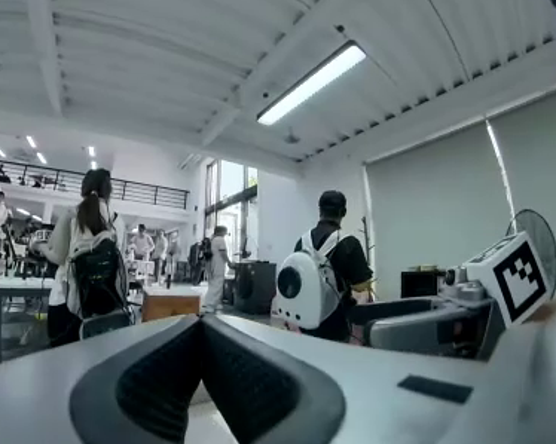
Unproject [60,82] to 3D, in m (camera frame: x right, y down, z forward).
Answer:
(-2.164, -1.517, 1.337)

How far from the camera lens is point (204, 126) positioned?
9.220ft

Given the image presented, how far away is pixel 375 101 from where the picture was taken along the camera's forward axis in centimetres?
260.9

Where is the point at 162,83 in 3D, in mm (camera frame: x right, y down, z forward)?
(-1125, -1489, 1889)

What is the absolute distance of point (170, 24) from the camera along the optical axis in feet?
4.12

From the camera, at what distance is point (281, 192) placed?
14.950ft

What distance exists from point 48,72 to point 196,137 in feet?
6.66

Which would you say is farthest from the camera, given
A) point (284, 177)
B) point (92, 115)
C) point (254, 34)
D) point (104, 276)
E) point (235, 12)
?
point (284, 177)

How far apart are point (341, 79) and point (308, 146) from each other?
1518 millimetres

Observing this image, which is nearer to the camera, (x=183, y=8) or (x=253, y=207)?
(x=183, y=8)

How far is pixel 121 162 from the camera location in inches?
157.23

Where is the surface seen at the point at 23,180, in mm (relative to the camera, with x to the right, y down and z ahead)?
(-5547, -882, 2810)

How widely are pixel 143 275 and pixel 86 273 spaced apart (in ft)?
10.30

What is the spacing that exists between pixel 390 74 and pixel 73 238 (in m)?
3.10

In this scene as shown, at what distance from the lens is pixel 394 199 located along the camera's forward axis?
3.30m

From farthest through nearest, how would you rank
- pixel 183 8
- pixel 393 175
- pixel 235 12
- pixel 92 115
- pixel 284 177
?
pixel 284 177
pixel 393 175
pixel 92 115
pixel 235 12
pixel 183 8

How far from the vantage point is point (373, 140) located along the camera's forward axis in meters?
3.23

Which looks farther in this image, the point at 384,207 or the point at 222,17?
the point at 384,207

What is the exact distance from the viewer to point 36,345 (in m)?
1.16

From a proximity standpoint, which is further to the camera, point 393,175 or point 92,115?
point 393,175

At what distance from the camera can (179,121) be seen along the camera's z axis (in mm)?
2594

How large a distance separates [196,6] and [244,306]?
413.0cm

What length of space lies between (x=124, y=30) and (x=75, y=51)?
1.904ft
